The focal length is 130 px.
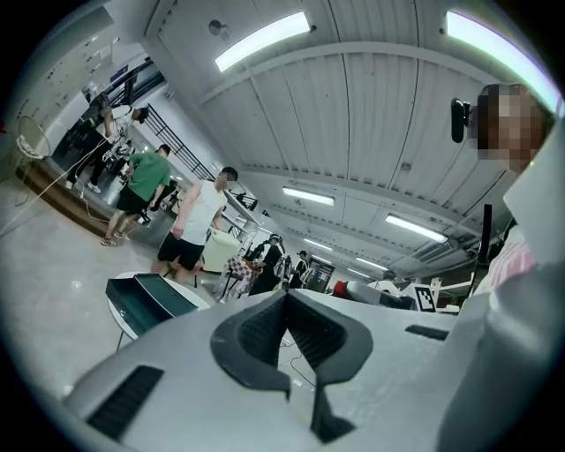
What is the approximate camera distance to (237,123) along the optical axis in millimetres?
2262

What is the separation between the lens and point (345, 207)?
121.04 inches

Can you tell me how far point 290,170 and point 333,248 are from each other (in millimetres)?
3705

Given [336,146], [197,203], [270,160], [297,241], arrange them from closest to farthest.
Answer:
1. [197,203]
2. [336,146]
3. [270,160]
4. [297,241]

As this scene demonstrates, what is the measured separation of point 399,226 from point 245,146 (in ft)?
13.330

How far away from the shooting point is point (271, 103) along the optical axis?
1.642 metres

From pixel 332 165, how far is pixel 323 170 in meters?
0.253

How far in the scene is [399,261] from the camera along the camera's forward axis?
3.808m

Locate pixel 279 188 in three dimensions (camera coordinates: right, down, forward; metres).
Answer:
(-0.108, -1.069, 3.801)

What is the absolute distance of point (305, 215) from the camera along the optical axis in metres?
4.482

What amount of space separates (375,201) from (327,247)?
3.109 metres

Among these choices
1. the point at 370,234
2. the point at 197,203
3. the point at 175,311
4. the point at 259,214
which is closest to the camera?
the point at 175,311

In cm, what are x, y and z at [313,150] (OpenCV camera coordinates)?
(53.7, -131.4, 214.7)

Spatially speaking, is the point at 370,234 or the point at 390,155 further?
the point at 370,234

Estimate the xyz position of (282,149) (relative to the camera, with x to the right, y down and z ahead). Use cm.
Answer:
(-0.4, -148.1, 241.9)

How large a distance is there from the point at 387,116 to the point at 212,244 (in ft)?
8.014

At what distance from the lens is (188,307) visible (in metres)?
0.411

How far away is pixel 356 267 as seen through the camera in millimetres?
5293

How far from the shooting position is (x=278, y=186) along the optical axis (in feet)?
12.302

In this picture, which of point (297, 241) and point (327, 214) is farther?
point (297, 241)

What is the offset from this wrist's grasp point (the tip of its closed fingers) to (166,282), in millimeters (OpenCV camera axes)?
(-514, 193, 339)

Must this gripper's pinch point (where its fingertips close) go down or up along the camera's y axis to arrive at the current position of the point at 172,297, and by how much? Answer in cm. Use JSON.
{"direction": "down", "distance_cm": 22.9}

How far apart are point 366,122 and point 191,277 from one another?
3782 millimetres

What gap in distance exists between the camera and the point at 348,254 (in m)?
5.027

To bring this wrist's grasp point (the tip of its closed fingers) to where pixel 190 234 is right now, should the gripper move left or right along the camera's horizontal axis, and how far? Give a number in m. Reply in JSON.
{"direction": "left", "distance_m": 1.024}

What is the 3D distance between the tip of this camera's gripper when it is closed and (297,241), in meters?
5.594
